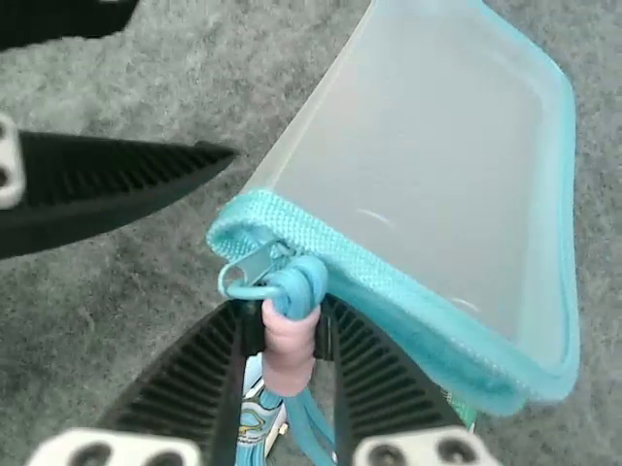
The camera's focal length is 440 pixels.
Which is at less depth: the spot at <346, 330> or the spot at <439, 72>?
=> The spot at <346, 330> is the nearer one.
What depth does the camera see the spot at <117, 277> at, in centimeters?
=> The depth is 22.0 cm.
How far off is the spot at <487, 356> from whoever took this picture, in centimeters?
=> 15.5 cm.
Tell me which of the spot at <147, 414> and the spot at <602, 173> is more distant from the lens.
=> That would be the spot at <602, 173>.
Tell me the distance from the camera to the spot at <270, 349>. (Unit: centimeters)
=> That's 12.4 cm.
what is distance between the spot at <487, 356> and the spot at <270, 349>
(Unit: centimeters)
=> Estimated: 8.0 cm.
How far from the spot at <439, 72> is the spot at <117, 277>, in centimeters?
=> Roughly 20.3 cm in a straight line.
